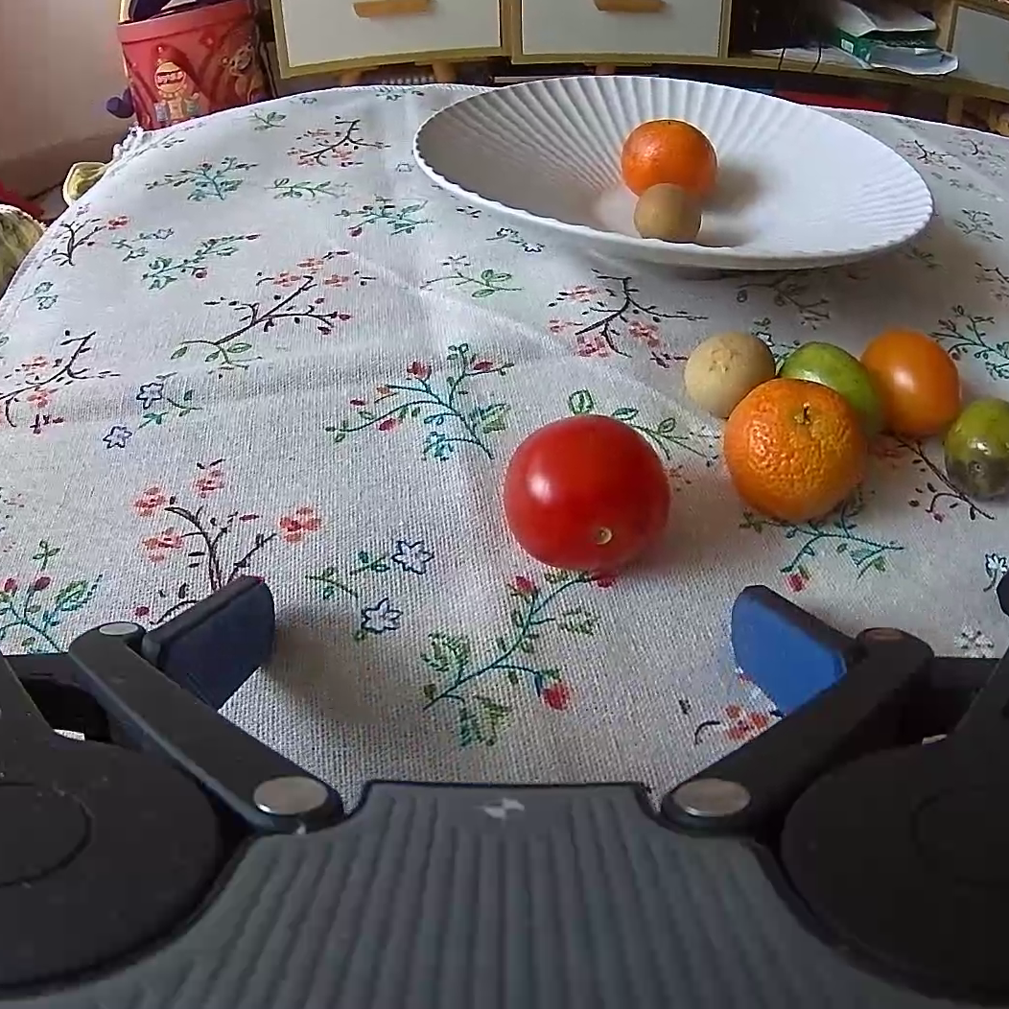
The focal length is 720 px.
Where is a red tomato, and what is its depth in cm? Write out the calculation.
Location: (586, 491)
Opposite edges: (503, 480), (669, 506)
Apparent span = sqrt((669 - 503)^2 + (506 - 480)^2) = 168 px
Physical span: about 3.7 cm
Depth = focal length * physical span / apparent span = 720 * 3.7 / 168 = 15.9 cm
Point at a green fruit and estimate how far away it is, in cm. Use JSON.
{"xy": [833, 368], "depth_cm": 18.4}
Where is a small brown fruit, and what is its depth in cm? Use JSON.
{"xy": [665, 213], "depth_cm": 25.3}
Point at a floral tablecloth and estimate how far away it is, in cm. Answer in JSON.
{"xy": [295, 382], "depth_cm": 21.1}
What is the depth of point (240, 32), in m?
1.035
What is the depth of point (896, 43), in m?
1.126
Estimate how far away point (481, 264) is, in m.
0.266
